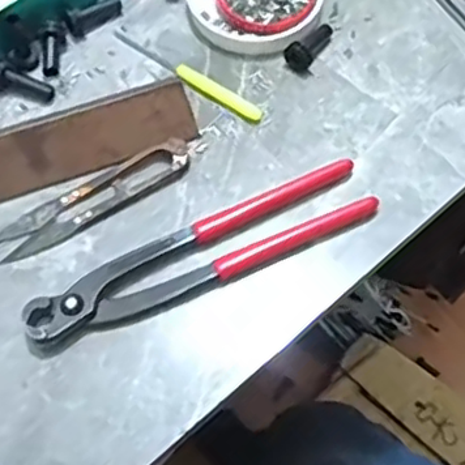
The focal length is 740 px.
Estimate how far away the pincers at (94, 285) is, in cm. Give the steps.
Opposite edges: (22, 316), (351, 172)
Real size across the view ~ 19.6 cm
Apparent size = sqrt((351 - 22)**2 + (316 - 172)**2) = 359 px
Depth = focal length * real size / apparent size = 740 * 19.6 / 359 = 40.4 cm
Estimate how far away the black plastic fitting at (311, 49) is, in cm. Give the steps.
Opposite edges: (325, 23), (290, 70)
Real size across the view ~ 3.7 cm
Apparent size = sqrt((325 - 290)**2 + (70 - 23)**2) = 59 px
Depth = focal length * real size / apparent size = 740 * 3.7 / 59 = 46.4 cm
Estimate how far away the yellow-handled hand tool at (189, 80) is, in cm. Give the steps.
Opposite edges: (114, 32), (261, 119)
Real size across the view ~ 10.7 cm
Apparent size = sqrt((261 - 114)**2 + (119 - 32)**2) = 171 px
Depth = focal length * real size / apparent size = 740 * 10.7 / 171 = 46.3 cm
